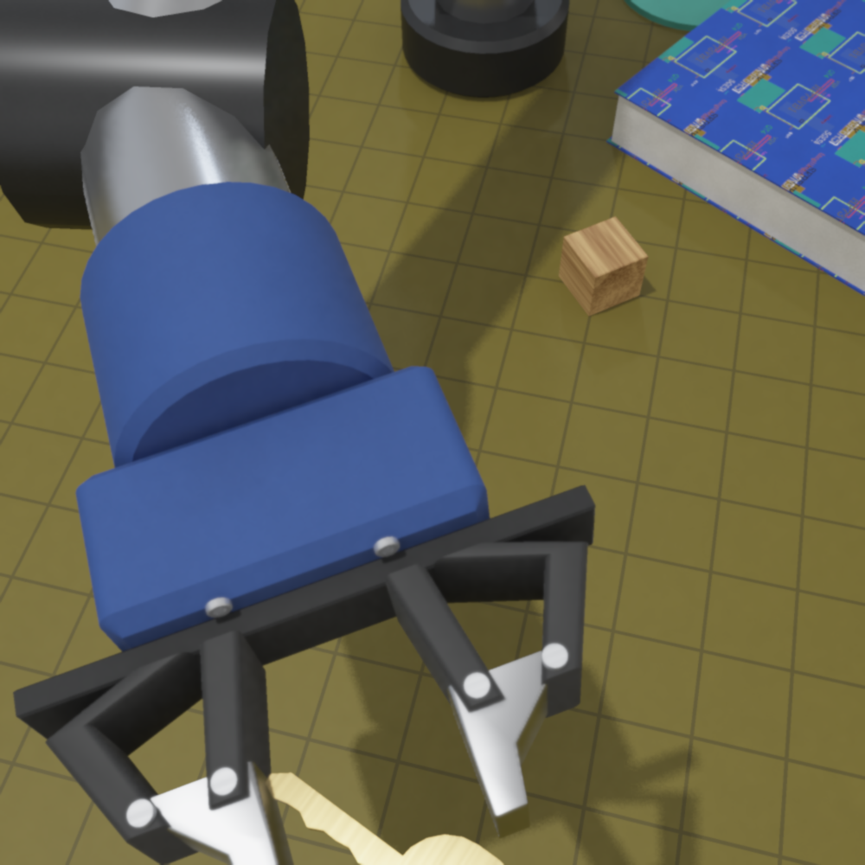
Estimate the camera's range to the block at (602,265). 17.9 inches
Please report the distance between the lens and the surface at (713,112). 19.7 inches
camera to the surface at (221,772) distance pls 7.1 inches
